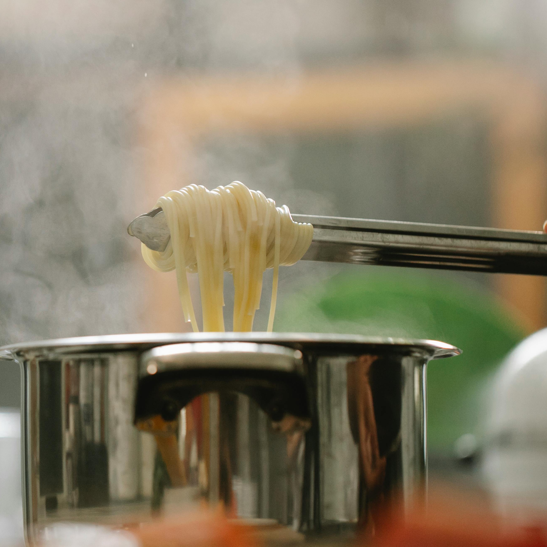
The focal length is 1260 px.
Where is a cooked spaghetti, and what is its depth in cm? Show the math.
Location: (227, 248)
Endpoints: (143, 245), (300, 257)
Span in the image = sqrt((300 - 143)**2 + (257 - 245)**2) = 157 px
Actual span ~ 9.4 cm
Depth = focal length * actual span / span in the image = 1260 * 9.4 / 157 = 75.4 cm
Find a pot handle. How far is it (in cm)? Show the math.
Location: (221, 375)
Endpoints: (138, 378), (303, 377)
Span in the image = sqrt((303 - 138)**2 + (378 - 377)**2) = 165 px
Actual span ~ 7.3 cm
Depth = focal length * actual span / span in the image = 1260 * 7.3 / 165 = 55.7 cm
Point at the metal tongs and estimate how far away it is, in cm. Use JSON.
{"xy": [430, 247], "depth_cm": 71.4}
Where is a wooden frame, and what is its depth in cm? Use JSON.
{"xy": [348, 112], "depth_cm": 133.5}
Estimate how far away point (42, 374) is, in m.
0.615
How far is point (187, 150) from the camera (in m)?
1.350
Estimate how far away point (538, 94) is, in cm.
129.8
